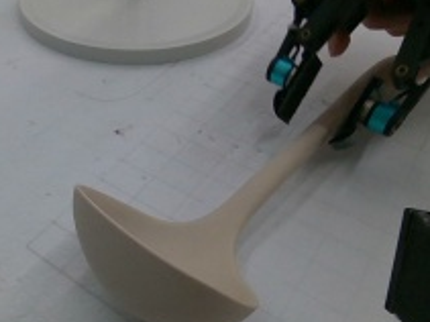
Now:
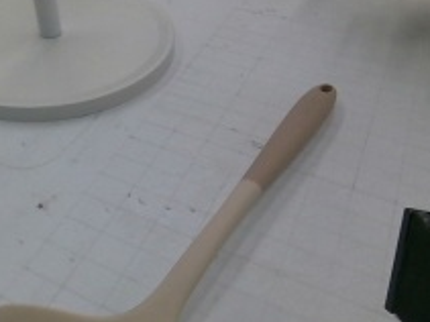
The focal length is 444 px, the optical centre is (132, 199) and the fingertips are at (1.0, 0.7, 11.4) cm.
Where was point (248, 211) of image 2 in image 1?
[310, 157]
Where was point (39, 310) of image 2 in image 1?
[118, 204]
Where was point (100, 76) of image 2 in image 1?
[180, 30]
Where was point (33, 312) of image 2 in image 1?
[112, 203]
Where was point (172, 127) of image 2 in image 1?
[245, 80]
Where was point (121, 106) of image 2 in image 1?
[198, 59]
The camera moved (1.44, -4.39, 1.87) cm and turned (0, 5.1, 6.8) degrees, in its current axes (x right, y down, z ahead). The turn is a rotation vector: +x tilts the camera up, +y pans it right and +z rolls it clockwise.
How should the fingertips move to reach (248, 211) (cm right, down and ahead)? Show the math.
Match in image 1: (310, 157)
Lens distortion: small
Corrected for the turn = (310, 157) rotated by (0, -5.1, -6.8) degrees = (260, 140)
Shift in y = 140 − 211 = -71 px
Pixels from centre = 140 − 199 = -59 px
Depth = (focal length × move down − pixels from centre × move ahead) ÷ shift = (444 × (-4.39) − (-59) × 1.87) ÷ (-71) = (-1949.16 − (-110.33)) ÷ (-71) = -1838.83 ÷ (-71) = 25.9 cm
Right of the camera = (x − centre x) × depth ÷ focal length = (248 − 132) × 25.9 ÷ 444 = 6.8 cm
Down from the camera = (y − centre y) × depth ÷ focal length = (211 − 199) × 25.9 ÷ 444 = 0.7 cm
Offset = (right, down, depth) − fingertips = (6.8, 0.7, 25.9) − (1.0, 0.7, 11.4) = (5.8, 0.0, 14.5) cm
Would the fingertips close on that exact spot? no
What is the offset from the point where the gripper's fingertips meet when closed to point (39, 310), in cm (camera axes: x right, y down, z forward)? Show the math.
Match in image 1: (118, 204)
Lens distortion: small
Corrected for the turn = (118, 204) rotated by (0, -5.1, -6.8) degrees = (79, 208)
Shift in y = 208 − 310 = -102 px
Pixels from centre = 208 − 199 = 9 px
Depth = (focal length × move down − pixels from centre × move ahead) ÷ shift = (444 × (-4.39) − 9 × 1.87) ÷ (-102) = (-1949.16 − 16.83) ÷ (-102) = -1965.99 ÷ (-102) = 19.3 cm
Right of the camera = (x − centre x) × depth ÷ focal length = (39 − 132) × 19.3 ÷ 444 = -4.0 cm
Down from the camera = (y − centre y) × depth ÷ focal length = (310 − 199) × 19.3 ÷ 444 = 4.8 cm
Offset = (right, down, depth) − fingertips = (-4.0, 4.8, 19.3) − (1.0, 0.7, 11.4) = (-5.0, 4.1, 7.9) cm
Would the fingertips close on that exact spot? no
